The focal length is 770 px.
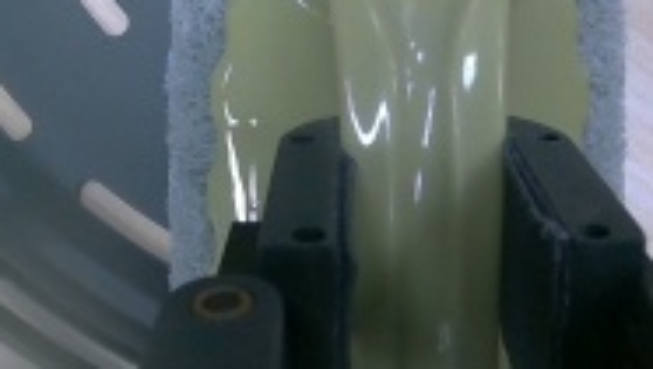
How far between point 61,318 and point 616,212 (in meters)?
0.180

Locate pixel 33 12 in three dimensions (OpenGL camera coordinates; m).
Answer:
(-0.084, 0.050, -0.219)

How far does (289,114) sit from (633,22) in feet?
0.432

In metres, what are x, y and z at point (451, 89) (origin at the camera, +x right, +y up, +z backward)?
(0.016, 0.012, -0.095)

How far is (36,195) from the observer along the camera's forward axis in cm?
22.1

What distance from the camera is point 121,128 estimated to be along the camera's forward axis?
0.725ft

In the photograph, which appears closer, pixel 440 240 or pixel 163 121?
pixel 440 240

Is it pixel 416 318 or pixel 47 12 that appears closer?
pixel 416 318

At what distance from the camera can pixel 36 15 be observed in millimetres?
219

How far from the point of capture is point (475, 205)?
0.095 meters

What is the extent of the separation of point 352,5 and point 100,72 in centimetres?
14.1

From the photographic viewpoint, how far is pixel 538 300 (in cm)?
8.2

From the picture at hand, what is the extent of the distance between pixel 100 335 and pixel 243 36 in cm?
12.3

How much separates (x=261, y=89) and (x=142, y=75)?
9.7cm

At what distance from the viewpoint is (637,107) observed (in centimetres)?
21.8

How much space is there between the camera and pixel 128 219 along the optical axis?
22.3 centimetres

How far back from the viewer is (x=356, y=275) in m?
0.094

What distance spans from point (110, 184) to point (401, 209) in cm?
14.6

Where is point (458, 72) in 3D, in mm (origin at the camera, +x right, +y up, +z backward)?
(17, 14, -95)

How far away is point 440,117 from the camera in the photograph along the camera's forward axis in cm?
9.5

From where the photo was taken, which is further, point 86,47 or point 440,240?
point 86,47
